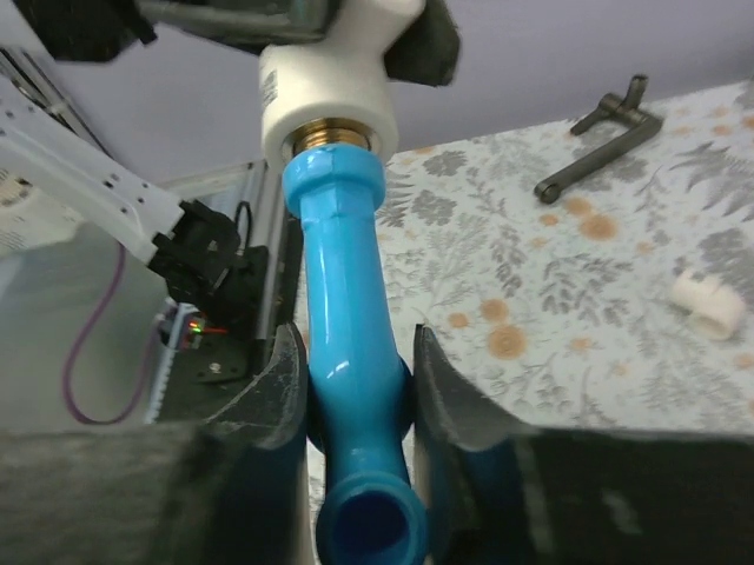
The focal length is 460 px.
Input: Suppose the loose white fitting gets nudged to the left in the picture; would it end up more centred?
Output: yes
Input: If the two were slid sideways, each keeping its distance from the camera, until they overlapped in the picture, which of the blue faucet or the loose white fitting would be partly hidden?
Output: the loose white fitting
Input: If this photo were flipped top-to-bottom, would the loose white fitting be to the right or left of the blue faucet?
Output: right
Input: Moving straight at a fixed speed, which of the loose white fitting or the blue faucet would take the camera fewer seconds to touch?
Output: the blue faucet
